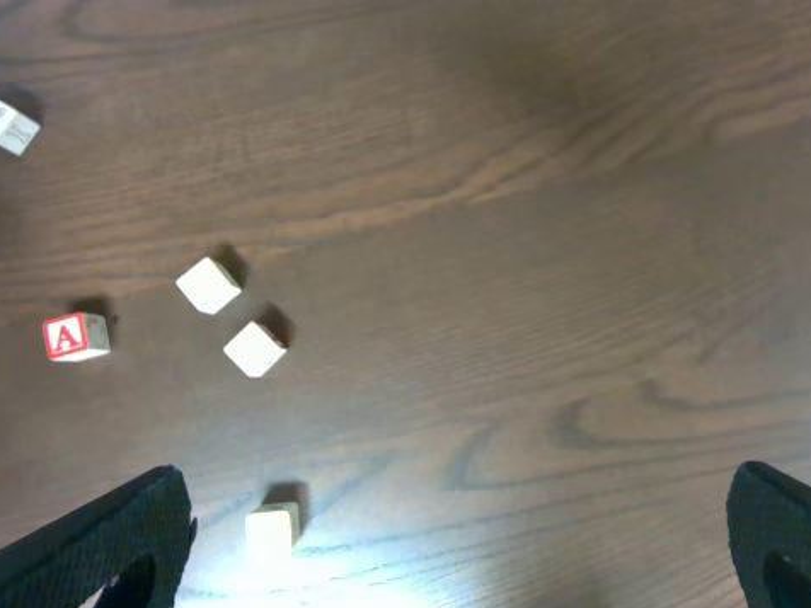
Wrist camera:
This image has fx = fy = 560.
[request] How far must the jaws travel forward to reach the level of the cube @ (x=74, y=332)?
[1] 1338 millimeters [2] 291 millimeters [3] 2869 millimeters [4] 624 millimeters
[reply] 2
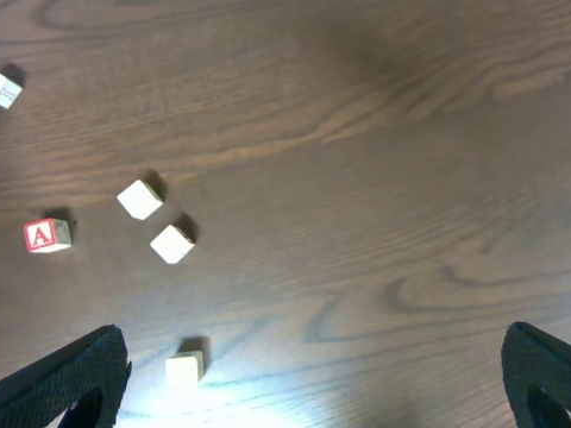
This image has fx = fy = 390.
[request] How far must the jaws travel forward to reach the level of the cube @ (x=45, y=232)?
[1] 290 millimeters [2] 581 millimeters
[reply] 1
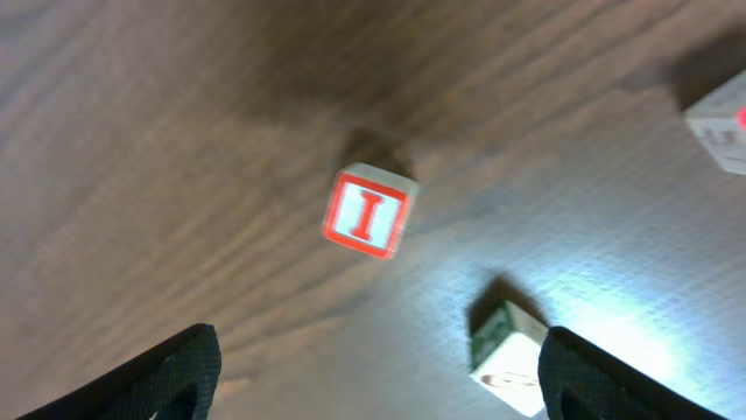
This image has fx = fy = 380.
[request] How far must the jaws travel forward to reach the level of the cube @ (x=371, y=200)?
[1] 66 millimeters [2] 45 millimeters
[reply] 1
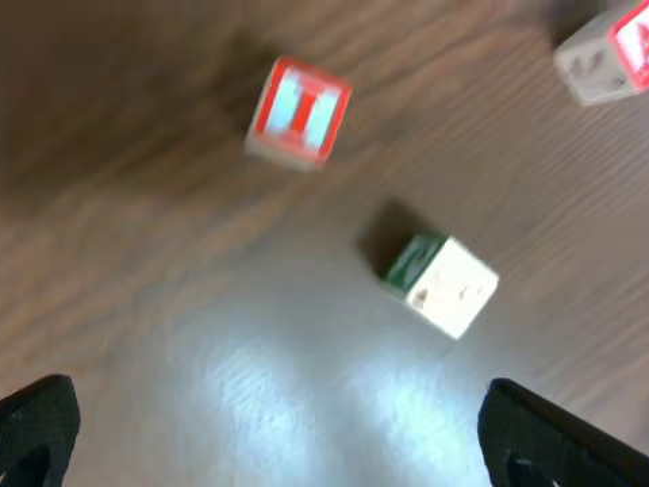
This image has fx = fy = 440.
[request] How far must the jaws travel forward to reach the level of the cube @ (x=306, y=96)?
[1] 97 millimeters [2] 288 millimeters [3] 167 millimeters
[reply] 1
